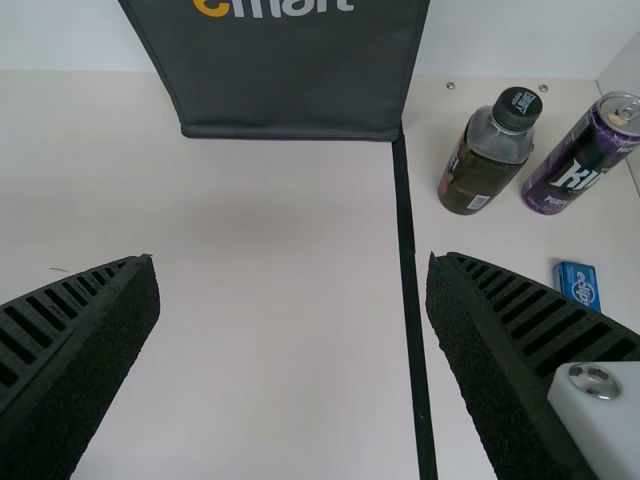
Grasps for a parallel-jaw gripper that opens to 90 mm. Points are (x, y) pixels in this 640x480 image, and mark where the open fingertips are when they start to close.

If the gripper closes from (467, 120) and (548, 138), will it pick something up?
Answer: Yes

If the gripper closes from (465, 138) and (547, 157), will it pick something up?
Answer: No

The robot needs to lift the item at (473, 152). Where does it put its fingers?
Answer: [[470, 102], [551, 135]]

